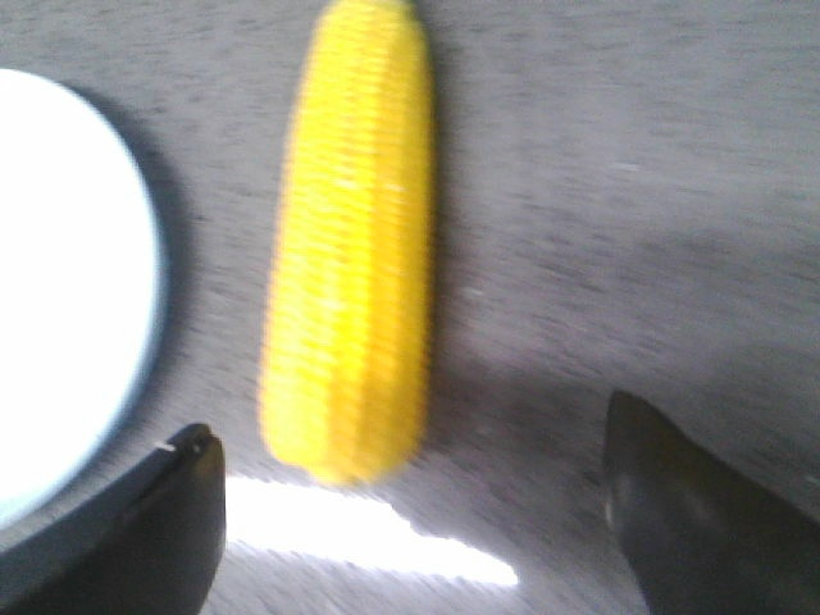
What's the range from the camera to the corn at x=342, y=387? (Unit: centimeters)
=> 17.9
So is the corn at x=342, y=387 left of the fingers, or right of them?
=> left
